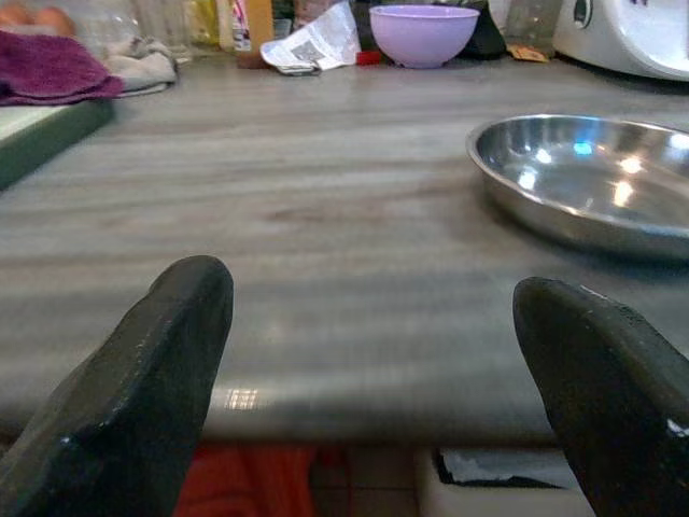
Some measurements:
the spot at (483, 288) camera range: 7.3 in
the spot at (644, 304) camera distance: 7.0 in
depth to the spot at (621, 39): 17.7 in
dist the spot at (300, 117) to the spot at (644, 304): 11.7 in
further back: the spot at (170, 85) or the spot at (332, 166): the spot at (170, 85)
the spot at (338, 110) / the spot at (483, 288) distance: 10.6 in
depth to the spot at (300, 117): 15.0 in
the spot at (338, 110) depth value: 15.8 in
